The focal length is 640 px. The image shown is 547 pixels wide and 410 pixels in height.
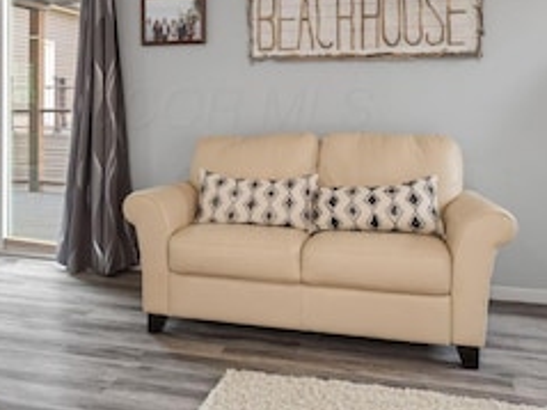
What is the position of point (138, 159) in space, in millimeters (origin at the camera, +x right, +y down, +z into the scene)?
(-946, -334, 4365)

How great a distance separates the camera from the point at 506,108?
151 inches

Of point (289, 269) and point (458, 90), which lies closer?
point (289, 269)

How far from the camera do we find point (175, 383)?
2.75 metres

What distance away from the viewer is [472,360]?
9.85 feet

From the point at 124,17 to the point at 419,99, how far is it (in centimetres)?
206

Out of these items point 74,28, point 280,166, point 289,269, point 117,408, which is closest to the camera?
point 117,408

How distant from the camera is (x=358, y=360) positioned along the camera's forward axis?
120 inches

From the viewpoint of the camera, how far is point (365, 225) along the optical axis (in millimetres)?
3301

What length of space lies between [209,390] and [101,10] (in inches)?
105

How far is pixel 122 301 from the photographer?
3.81m

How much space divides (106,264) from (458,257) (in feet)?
7.75

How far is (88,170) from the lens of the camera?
14.3 ft

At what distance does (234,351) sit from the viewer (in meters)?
3.11

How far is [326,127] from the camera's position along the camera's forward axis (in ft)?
13.3

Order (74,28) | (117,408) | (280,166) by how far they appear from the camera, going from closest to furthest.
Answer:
1. (117,408)
2. (280,166)
3. (74,28)

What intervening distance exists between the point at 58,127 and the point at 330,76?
2.34 meters

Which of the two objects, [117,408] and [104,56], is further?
[104,56]

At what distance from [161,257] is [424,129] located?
1794mm

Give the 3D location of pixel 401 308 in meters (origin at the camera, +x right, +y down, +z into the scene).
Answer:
(0.56, 0.43, 3.01)

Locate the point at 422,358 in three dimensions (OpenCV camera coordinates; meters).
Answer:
(0.66, 0.67, 3.11)

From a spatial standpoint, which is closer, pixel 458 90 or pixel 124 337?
pixel 124 337

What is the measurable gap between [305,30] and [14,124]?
2490mm
